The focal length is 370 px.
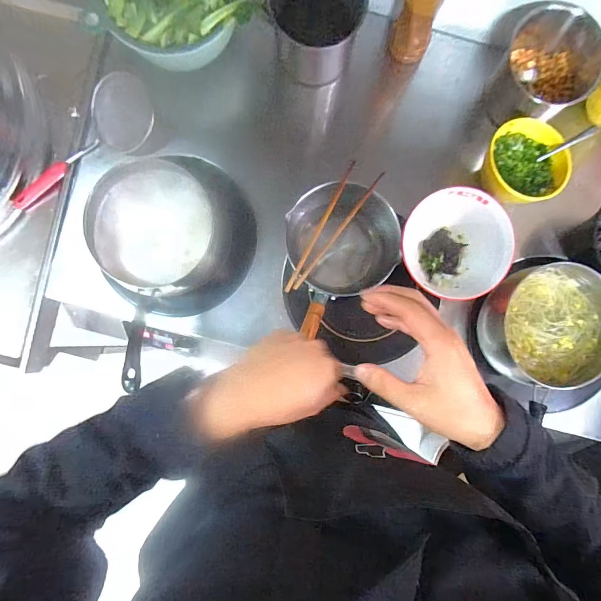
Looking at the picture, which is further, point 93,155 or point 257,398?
point 93,155

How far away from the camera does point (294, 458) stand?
1.055 feet

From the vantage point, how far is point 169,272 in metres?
0.641

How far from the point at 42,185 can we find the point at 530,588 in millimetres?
849

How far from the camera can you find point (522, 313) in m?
0.623

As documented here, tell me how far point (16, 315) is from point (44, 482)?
20.03 inches

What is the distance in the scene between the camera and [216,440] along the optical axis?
1.001 ft

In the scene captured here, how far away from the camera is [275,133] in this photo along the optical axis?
773 mm

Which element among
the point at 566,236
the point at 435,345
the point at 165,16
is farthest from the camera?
the point at 566,236

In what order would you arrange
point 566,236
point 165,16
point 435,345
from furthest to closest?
1. point 566,236
2. point 165,16
3. point 435,345

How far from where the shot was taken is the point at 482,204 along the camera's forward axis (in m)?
0.604

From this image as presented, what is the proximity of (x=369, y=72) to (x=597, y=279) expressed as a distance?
54.1 cm

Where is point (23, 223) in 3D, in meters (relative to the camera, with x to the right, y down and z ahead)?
(-0.495, -0.130, 0.697)

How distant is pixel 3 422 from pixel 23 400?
0.385ft

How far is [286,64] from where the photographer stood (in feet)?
2.298

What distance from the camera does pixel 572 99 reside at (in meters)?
0.642

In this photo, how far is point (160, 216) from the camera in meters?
0.634

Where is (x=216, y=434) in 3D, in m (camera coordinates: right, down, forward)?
(-0.071, 0.117, 0.306)

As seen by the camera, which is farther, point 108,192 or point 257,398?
point 108,192

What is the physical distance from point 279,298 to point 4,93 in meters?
0.558

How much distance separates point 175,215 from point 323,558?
561 mm

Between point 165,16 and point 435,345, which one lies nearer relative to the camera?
point 435,345

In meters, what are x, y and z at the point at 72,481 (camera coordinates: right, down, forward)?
(-0.183, 0.148, 0.285)
